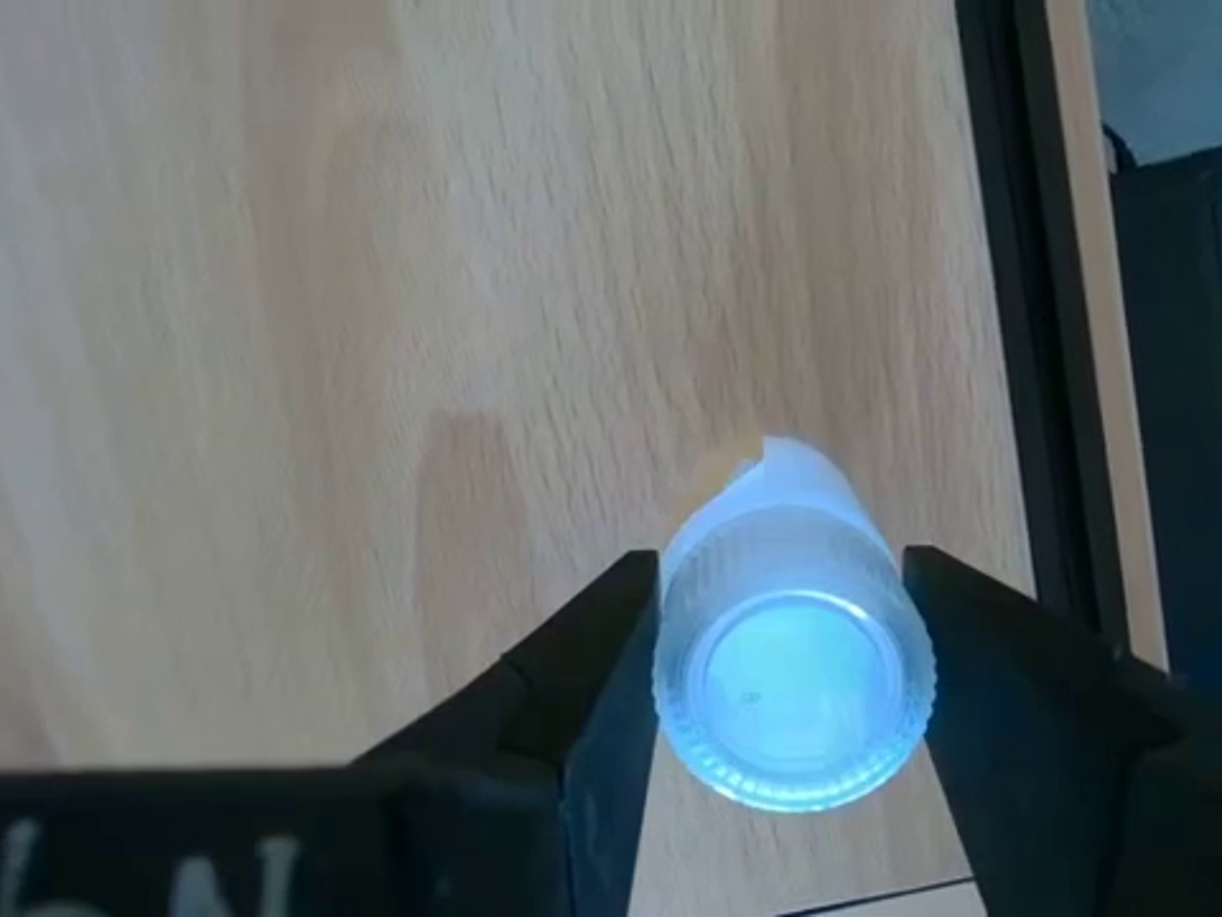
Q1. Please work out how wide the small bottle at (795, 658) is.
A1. 3.2 centimetres.

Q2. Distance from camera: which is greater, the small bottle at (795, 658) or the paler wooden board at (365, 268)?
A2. The paler wooden board.

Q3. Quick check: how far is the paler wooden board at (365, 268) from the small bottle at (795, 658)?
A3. 10.4 centimetres.

